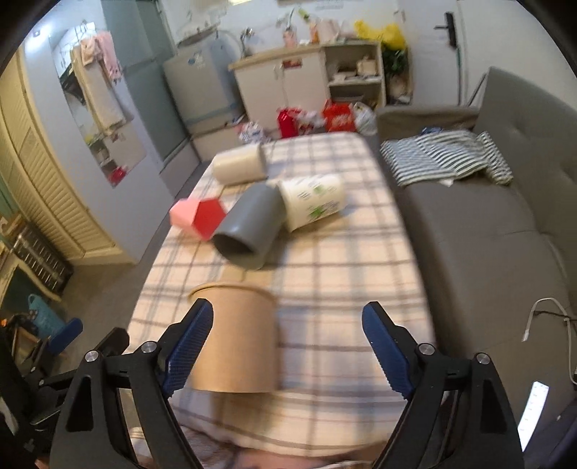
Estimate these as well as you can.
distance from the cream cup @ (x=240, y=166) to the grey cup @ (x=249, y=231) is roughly 7.9 inches
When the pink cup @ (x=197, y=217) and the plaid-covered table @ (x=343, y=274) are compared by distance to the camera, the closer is the plaid-covered table.
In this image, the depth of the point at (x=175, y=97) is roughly 56.2 inches.
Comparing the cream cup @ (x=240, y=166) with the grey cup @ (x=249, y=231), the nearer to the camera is the grey cup.
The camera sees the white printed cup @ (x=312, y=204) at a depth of 10.7 inches.
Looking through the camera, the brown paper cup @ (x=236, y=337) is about 6.1 inches away.
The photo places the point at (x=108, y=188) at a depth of 36.1 inches.
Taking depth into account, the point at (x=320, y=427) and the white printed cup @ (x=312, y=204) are 9.7 inches apart.
